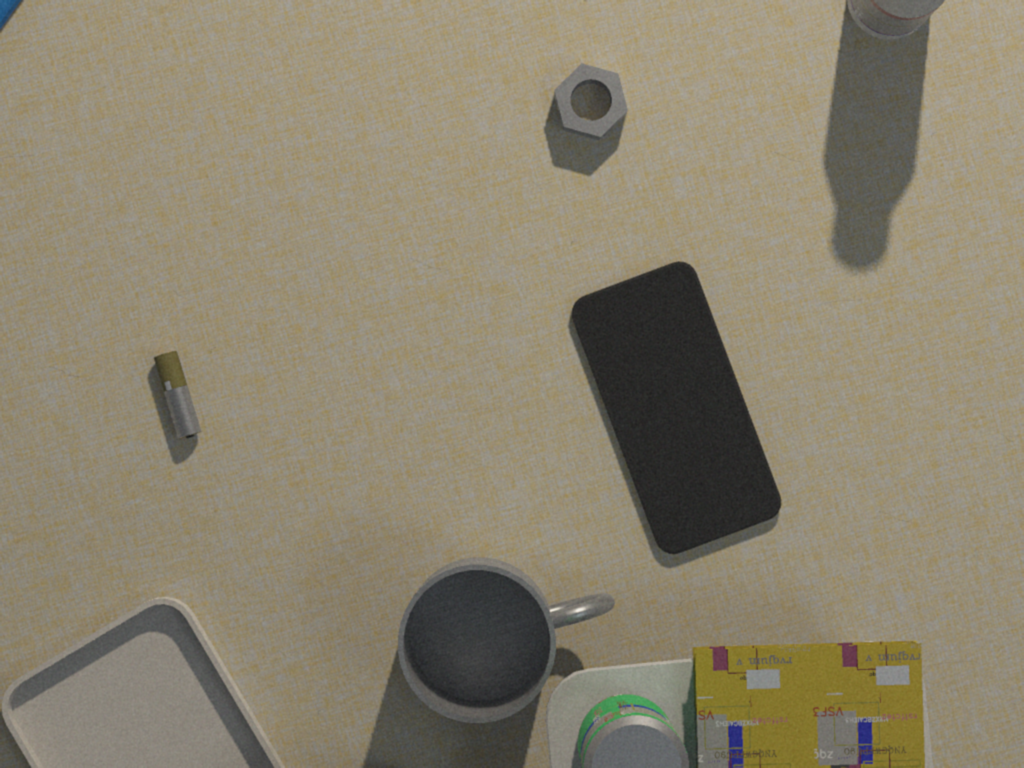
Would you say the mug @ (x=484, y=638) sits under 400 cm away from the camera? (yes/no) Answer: yes
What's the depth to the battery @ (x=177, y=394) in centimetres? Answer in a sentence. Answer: The camera is 162 cm from the battery @ (x=177, y=394).
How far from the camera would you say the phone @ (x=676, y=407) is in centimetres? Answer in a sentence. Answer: I'd estimate 162 cm.
